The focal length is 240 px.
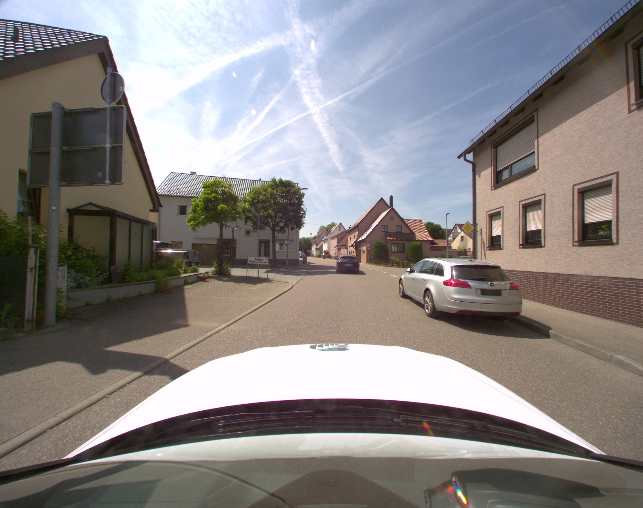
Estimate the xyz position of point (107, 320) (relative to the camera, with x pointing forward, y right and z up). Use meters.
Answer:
(5.16, -4.70, -1.43)

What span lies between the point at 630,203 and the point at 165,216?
27869mm

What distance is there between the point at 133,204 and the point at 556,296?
618 inches

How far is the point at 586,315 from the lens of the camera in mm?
5755

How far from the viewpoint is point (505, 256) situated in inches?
347

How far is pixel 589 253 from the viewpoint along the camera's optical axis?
5.88m

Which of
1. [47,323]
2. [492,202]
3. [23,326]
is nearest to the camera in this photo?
[23,326]

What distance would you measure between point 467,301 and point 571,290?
3654 mm

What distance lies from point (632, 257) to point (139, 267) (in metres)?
13.6

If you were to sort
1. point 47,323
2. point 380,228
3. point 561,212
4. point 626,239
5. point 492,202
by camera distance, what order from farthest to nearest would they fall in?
point 380,228, point 492,202, point 561,212, point 626,239, point 47,323

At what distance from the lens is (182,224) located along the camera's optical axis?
23036 mm

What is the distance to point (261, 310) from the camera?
6.71 meters

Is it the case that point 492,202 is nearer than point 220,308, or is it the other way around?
point 220,308

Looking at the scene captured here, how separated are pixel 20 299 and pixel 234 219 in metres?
9.86

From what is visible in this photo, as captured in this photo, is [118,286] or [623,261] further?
[118,286]

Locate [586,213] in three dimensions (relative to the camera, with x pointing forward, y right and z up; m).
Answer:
(6.06, 6.55, 0.96)

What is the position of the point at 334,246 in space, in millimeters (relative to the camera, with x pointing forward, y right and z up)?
(64787, 2238, 1483)

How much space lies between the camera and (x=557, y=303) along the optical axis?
667 cm

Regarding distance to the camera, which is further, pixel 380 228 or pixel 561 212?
pixel 380 228

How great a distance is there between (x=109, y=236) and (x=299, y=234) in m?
19.2

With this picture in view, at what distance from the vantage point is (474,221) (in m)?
10.6

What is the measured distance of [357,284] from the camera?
1204cm

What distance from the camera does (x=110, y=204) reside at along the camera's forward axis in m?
8.96
